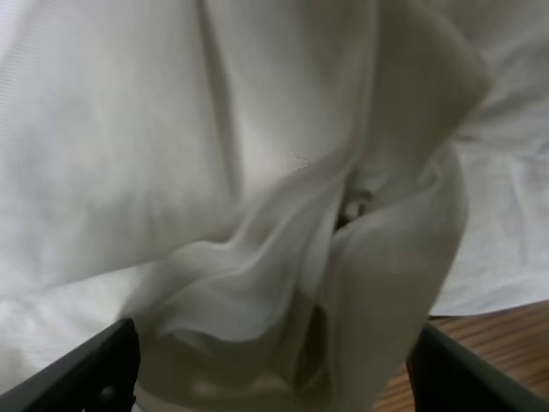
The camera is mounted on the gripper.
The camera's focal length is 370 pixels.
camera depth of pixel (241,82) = 9.9 centimeters.
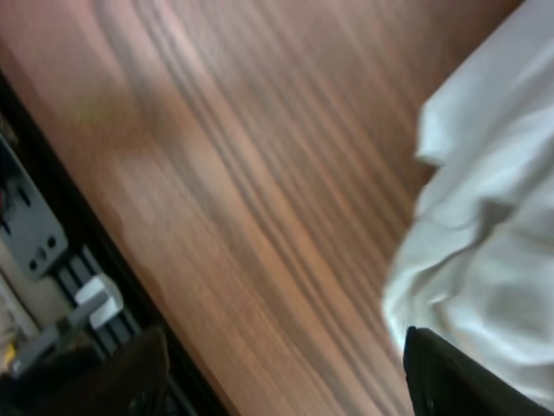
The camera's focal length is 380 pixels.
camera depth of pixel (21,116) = 27.0 centimeters.
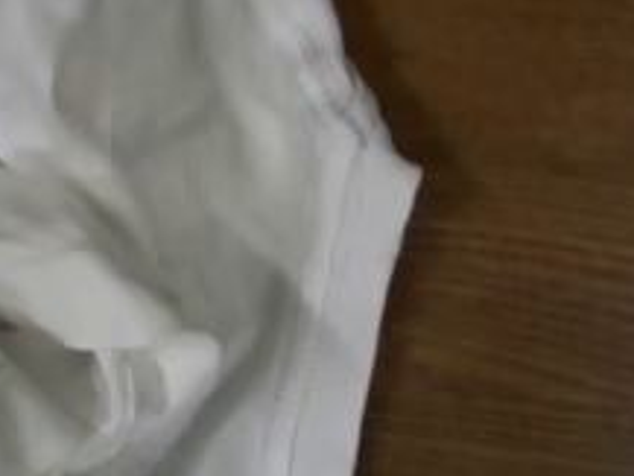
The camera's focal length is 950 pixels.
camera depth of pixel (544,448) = 22.3 centimeters.
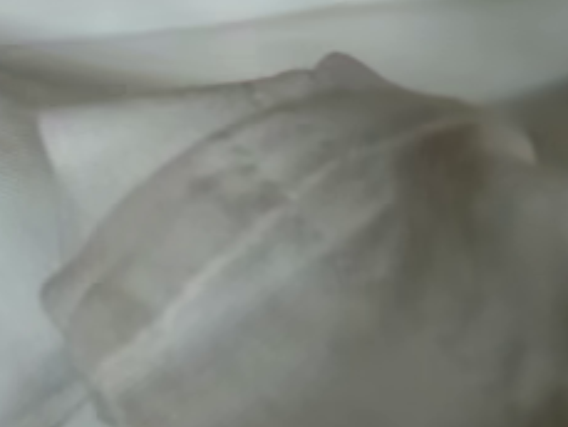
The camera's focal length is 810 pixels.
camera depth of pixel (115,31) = 15.8 centimeters.
